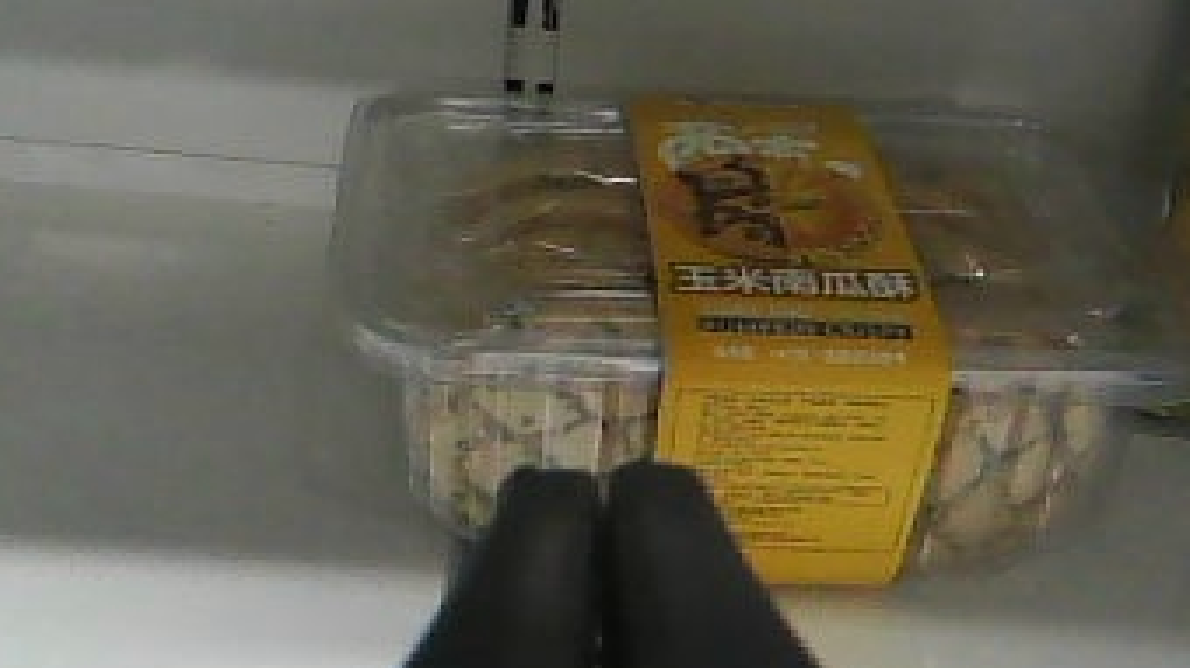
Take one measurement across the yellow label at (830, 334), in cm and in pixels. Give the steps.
True span ≈ 7.4 cm
Edge pixels: (668, 349), (943, 325)
Span in pixels = √((943 − 668)² + (349 − 325)²) = 276 px
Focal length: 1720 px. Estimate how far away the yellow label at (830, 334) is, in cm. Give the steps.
Depth = focal length × true span / span in pixels = 1720 × 7.4 / 276 = 46.1 cm
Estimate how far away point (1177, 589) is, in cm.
50.2
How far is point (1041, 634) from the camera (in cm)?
48.0
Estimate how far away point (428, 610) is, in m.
0.474
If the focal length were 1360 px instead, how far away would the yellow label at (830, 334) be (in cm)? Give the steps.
Depth = focal length × true span / span in pixels = 1360 × 7.4 / 276 = 36.5 cm
